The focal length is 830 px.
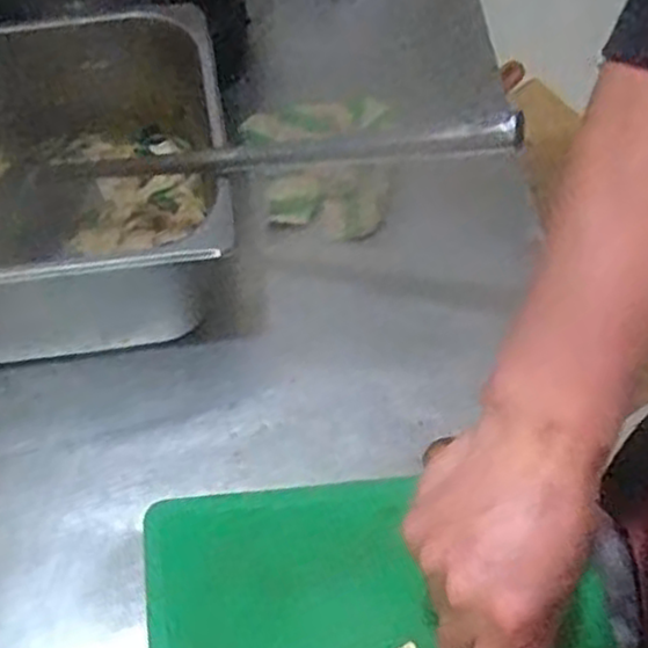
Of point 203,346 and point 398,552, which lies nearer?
point 398,552

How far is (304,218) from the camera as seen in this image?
79.9 cm

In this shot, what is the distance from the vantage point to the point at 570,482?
390 millimetres

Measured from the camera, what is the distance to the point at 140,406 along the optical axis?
687mm

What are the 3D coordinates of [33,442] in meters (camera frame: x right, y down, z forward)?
(-0.242, 0.098, 0.664)

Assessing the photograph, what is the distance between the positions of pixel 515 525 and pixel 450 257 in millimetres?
406

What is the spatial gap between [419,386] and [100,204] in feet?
1.152

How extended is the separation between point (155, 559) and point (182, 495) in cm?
6.6

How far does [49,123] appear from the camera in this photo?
763 millimetres

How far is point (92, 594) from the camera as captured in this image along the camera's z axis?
1.965 ft

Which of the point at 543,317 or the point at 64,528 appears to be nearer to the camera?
the point at 543,317

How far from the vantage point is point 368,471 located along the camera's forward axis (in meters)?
0.665

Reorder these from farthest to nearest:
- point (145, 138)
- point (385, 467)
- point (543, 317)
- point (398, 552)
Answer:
point (145, 138) > point (385, 467) > point (398, 552) > point (543, 317)

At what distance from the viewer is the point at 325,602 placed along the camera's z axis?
1.916ft

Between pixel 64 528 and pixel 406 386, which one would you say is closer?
pixel 64 528

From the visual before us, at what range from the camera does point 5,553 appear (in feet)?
2.009

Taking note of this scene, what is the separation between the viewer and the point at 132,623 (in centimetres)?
58.4

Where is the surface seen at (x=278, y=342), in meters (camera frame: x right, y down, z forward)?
(-0.040, 0.019, 0.724)

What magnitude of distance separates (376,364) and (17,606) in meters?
0.351

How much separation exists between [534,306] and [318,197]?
41.9 centimetres

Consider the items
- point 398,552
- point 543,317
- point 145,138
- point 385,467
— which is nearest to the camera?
point 543,317

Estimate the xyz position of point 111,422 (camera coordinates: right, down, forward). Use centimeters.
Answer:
(-17.7, 8.3, 67.8)

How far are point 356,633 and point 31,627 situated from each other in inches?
9.62
